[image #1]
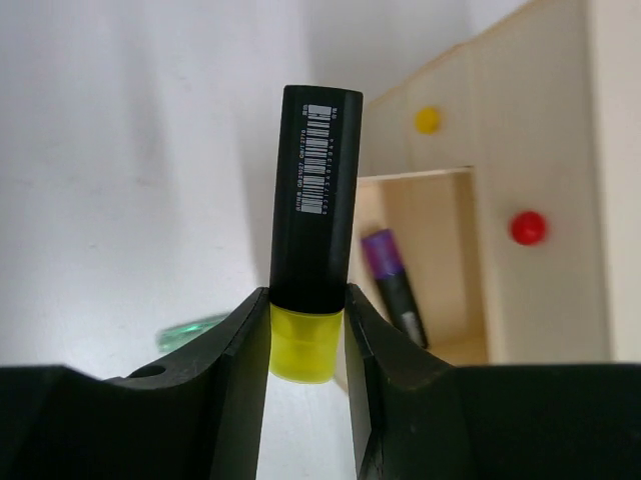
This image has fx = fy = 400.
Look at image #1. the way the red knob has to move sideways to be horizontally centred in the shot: left.
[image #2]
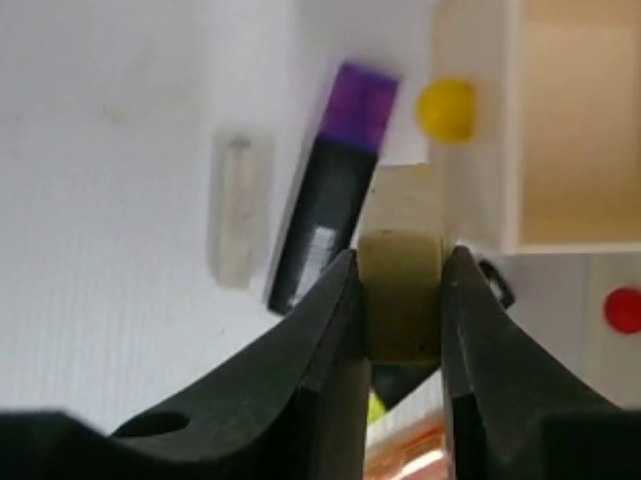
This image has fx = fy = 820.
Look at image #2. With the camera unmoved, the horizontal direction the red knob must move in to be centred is left.
